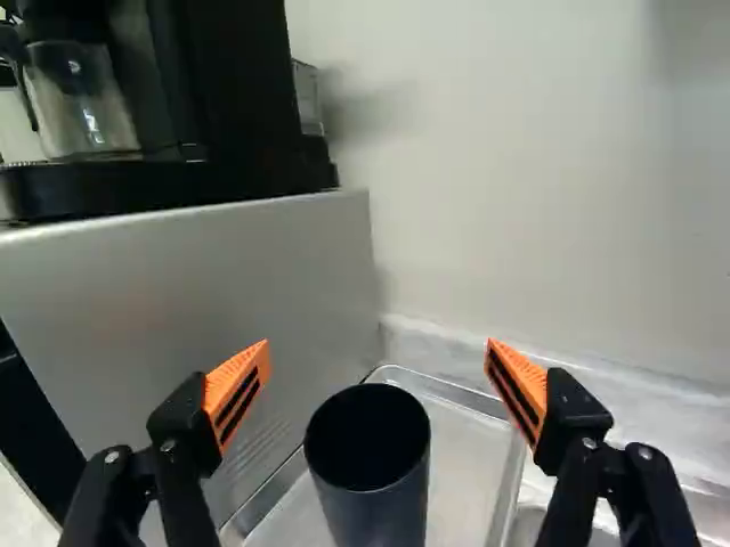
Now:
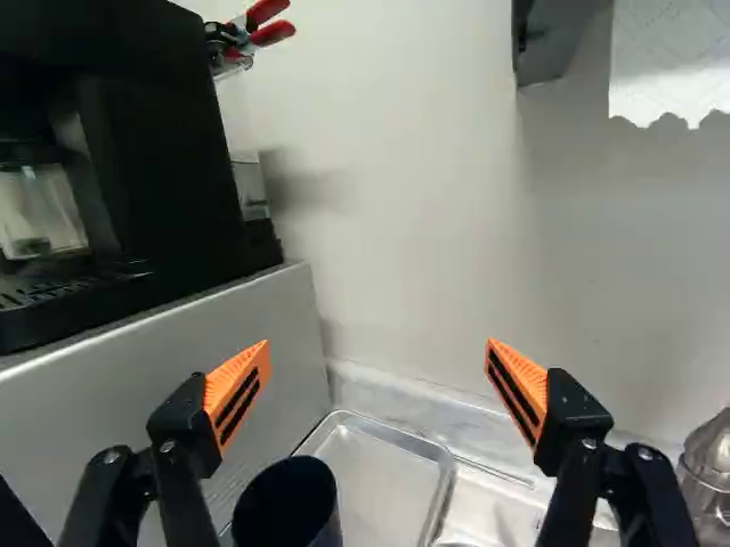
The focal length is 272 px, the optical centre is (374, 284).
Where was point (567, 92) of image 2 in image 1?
out of view
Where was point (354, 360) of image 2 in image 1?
[407, 314]
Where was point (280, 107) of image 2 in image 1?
[337, 14]
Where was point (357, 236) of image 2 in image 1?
[421, 163]
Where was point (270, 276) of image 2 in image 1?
[325, 195]
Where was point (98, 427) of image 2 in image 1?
[142, 325]
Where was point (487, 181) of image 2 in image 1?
[604, 70]
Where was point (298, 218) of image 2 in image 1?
[354, 148]
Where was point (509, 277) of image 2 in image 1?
[622, 198]
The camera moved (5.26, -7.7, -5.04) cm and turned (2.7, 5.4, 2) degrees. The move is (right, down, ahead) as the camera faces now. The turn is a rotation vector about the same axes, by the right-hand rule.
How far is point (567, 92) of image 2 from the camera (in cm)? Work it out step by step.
In image 1: out of view, so can't triangulate
Depth ≈ 28.1 cm
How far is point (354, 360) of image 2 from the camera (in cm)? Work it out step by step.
In image 1: (407, 314)
Lens distortion: small
Without the rotation = (407, 314) rotated by (-2.7, -5.4, -2) degrees = (383, 326)
Disparity in y = 326 - 360 = -34 px
Pixels from centre = 326 - 284 = 42 px
Depth = (focal length * move down - pixels from centre * move ahead) / disparity = (272 * (-7.7) - 42 * (-5.04)) / (-34) = (-2094.4 - (-211.68)) / (-34) = -1882.72 / (-34) = 55.4 cm
